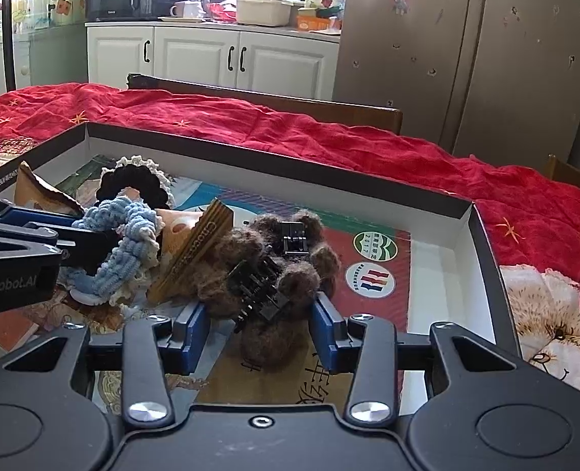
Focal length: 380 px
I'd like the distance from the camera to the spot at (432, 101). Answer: Approximately 1132 mm.
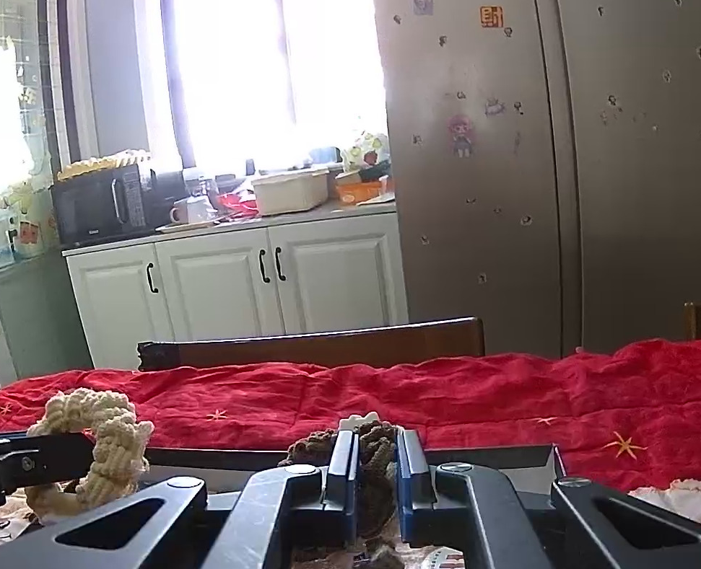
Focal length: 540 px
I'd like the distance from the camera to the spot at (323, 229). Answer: Approximately 1729 mm.
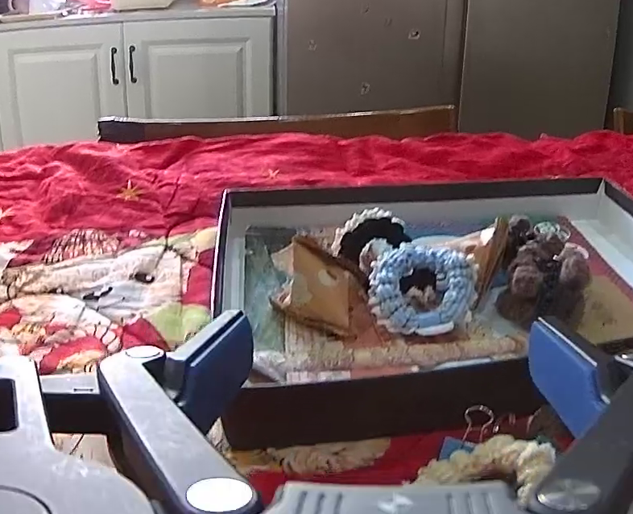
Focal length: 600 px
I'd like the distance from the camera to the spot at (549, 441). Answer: Approximately 258 mm.
